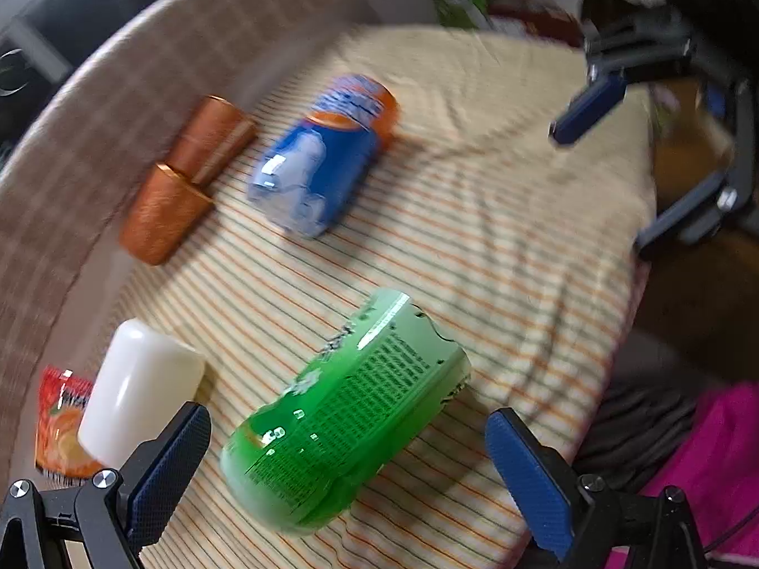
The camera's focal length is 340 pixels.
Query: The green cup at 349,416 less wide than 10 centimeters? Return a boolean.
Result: True
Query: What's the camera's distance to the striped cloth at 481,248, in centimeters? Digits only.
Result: 20.1
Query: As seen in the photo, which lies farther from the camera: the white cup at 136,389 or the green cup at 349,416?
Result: white cup
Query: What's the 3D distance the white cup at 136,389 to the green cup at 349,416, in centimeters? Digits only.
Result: 14.0
